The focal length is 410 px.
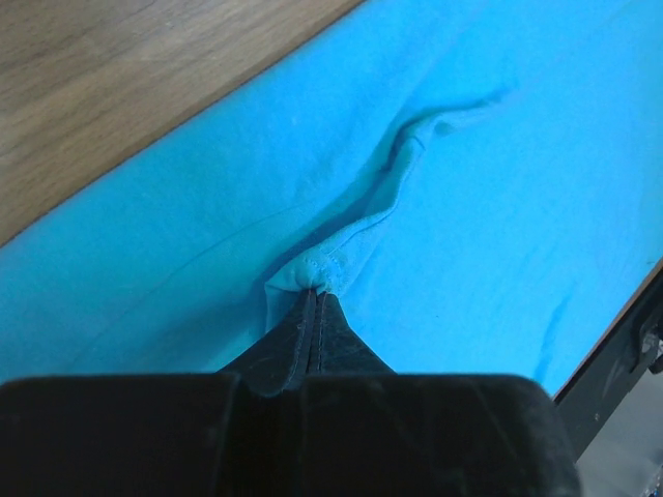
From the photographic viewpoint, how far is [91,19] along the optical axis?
10.6 centimetres

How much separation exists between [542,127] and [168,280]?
0.208 meters

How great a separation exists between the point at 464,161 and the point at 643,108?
0.190m

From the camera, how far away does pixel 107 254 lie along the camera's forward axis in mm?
123

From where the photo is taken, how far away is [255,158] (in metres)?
0.139

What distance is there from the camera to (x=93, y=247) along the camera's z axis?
0.120 m

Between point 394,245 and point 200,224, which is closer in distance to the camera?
point 200,224

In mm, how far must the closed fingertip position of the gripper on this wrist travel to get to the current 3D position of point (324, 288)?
11

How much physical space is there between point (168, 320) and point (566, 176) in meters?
0.244

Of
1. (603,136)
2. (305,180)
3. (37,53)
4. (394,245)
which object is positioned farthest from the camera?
(603,136)

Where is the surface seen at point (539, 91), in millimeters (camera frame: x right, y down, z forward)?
(108, -86, 212)

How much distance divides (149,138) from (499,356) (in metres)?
0.252

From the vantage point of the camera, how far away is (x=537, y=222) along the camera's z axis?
0.251 m

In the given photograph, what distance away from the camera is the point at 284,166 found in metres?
0.146

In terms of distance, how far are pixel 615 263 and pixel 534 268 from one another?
0.431 ft

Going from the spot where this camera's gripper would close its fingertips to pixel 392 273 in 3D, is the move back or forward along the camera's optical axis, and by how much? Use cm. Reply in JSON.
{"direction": "forward", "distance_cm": 4.3}

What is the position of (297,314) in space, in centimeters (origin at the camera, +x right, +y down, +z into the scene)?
(-1.0, 1.7, 11.5)

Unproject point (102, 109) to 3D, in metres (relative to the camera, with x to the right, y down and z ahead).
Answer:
(-0.065, -0.041, 0.113)

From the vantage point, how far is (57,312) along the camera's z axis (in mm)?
120

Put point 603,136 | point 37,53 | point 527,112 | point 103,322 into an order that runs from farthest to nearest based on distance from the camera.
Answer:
point 603,136 > point 527,112 > point 103,322 > point 37,53

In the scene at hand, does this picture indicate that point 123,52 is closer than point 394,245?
Yes

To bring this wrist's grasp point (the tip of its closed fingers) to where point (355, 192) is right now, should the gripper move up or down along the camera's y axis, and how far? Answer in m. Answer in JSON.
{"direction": "up", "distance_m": 0.042}

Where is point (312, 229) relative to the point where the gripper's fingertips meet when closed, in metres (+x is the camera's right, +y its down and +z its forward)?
(-0.003, -0.026, 0.012)

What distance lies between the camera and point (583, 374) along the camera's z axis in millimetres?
380

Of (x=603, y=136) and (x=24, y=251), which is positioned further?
(x=603, y=136)

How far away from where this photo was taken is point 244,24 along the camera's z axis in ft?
0.415

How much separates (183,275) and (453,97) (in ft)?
0.446
